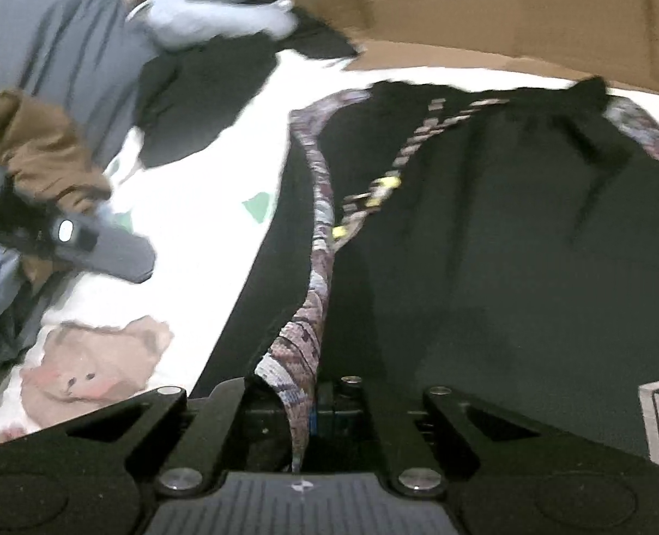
depth from camera for the spot at (371,348)
Tell me briefly.
Answer: I'd estimate 11 inches.
Which of the spot at (482,312) or the spot at (397,500) is the shorter distance from the camera? Tell me briefly.
Answer: It's the spot at (397,500).
what depth is the spot at (84,277) at
Tell me briefly.
Answer: Depth: 19 inches.
Let me know whether the spot at (546,43) is farther from the camera than 13 inches.
Answer: yes
Farther one, the spot at (620,231) or the spot at (628,342)? Tell me briefly.
Answer: The spot at (620,231) is the farther one.
Q: distance between the spot at (620,231) and the spot at (546,43)? Tell me briefly.
Answer: 14 inches
